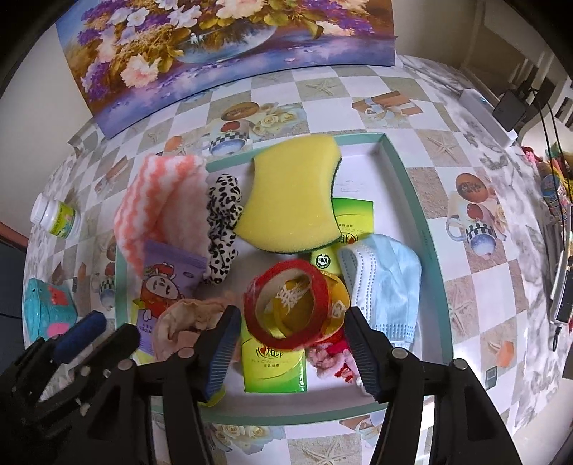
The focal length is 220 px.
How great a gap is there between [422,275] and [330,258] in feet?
0.279

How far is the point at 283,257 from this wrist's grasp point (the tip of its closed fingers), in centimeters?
6.8

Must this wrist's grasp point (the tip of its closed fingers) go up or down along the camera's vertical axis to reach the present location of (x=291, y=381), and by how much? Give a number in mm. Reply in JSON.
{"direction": "down", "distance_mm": 57}

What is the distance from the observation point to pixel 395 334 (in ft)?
0.433

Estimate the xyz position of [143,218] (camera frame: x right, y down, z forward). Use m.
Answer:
(-0.115, -0.026, 0.143)

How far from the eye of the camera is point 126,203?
145 millimetres

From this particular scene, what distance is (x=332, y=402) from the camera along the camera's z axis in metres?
0.151

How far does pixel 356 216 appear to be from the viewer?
6.50 inches

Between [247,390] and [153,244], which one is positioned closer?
[247,390]

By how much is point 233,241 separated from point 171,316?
80 mm

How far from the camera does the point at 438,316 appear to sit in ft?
0.467

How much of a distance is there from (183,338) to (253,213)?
0.349 ft

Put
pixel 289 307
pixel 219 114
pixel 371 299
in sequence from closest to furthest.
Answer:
pixel 289 307 → pixel 371 299 → pixel 219 114

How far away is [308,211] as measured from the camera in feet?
0.482

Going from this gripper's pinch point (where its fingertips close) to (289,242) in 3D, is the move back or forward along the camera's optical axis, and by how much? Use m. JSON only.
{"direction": "forward", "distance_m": 0.024}

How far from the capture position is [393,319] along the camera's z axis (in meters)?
0.135

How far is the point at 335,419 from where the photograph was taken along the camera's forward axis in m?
0.123

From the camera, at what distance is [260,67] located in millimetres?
266

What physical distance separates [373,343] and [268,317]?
0.059 meters

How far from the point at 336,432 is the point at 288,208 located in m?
0.196

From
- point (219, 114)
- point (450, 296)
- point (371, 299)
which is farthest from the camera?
point (219, 114)

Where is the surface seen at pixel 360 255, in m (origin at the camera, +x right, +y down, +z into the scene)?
(0.044, 0.002, 0.133)

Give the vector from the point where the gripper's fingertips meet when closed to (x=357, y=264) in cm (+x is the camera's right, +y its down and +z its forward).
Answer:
(4.0, -2.9, 0.3)

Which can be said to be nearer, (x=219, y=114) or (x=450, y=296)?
(x=450, y=296)

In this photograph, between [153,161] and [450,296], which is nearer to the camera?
[153,161]

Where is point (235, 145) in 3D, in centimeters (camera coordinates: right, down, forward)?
(-6.5, -12.8, 23.5)
